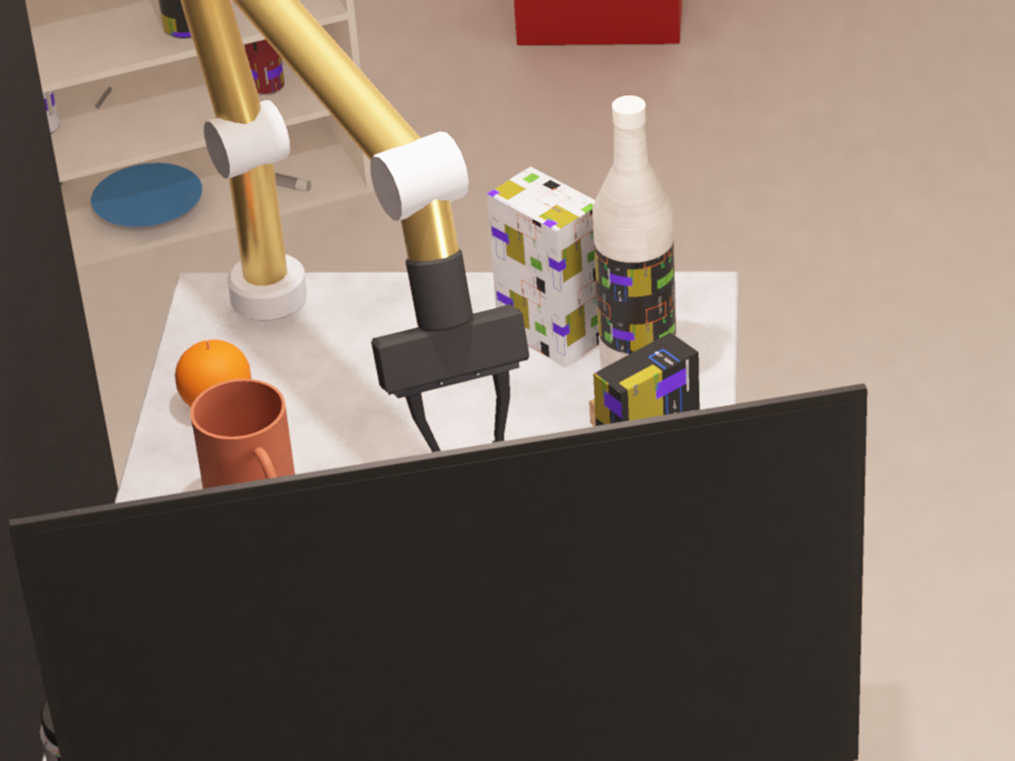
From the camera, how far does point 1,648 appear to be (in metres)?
2.692

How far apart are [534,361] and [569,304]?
0.081m

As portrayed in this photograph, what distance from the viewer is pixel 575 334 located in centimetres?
277.8

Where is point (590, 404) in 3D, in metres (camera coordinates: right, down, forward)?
(0.079, 0.023, 2.703)

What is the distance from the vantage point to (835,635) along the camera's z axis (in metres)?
2.138

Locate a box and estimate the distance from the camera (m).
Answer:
(545,263), 2.726 m

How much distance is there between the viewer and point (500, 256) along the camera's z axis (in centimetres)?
277.7

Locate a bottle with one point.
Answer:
(632, 244)

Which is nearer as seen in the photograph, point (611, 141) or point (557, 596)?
point (557, 596)

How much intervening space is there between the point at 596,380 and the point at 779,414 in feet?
1.706

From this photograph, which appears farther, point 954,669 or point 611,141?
point 611,141

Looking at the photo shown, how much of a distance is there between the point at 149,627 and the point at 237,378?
2.426 ft

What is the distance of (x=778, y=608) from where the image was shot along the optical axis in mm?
2111

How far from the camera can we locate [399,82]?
4659 millimetres

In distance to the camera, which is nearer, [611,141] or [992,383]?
[992,383]

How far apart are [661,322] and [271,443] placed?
1.324ft

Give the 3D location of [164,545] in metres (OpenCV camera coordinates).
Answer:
(-0.238, 0.115, 1.968)

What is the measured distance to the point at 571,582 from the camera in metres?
2.057

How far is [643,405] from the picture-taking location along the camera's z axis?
2504 millimetres
